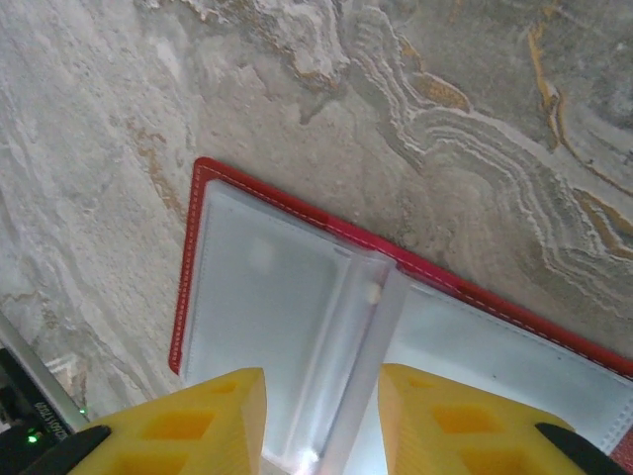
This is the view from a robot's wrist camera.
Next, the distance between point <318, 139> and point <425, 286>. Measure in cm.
5.4 centimetres.
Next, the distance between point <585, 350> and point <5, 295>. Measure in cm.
38.8 centimetres.
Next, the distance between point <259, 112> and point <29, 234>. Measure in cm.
22.1 centimetres.
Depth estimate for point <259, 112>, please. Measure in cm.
12.9 centimetres.
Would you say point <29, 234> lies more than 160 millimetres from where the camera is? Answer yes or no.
Yes.
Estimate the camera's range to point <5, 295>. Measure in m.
0.312 metres.
